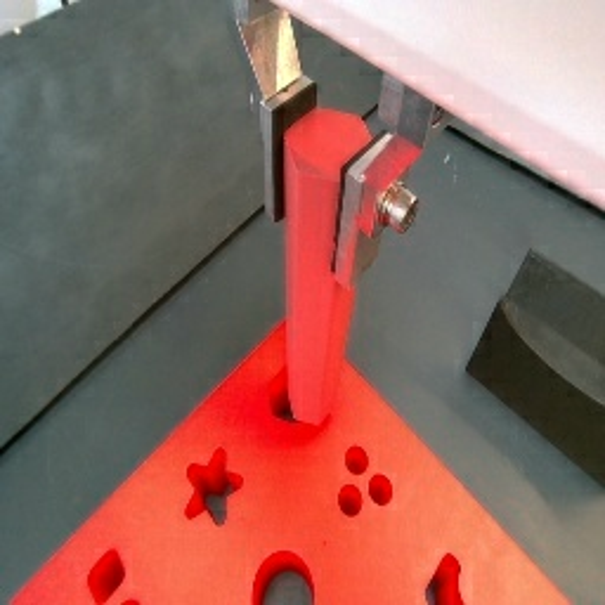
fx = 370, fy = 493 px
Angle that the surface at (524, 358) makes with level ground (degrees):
90°
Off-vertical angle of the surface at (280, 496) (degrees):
90°
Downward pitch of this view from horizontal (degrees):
52°
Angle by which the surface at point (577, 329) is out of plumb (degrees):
37°
